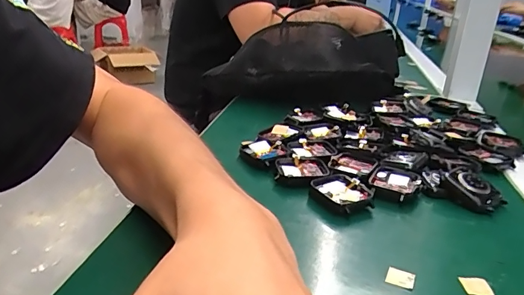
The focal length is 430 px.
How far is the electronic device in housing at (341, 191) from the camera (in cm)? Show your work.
Endpoints: (309, 194), (373, 194)
Physical size ≈ 5.0 cm
Size in pixels = 373 - 309 = 64 px
Distance = focal length * physical size / size in pixels = 430 * 5.0 / 64 = 33.6 cm
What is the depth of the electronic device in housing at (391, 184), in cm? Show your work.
Endpoints: (369, 177), (420, 191)
Physical size ≈ 4.3 cm
Size in pixels = sqrt((420 - 369)^2 + (191 - 177)^2) = 53 px
Distance = focal length * physical size / size in pixels = 430 * 4.3 / 53 = 34.9 cm
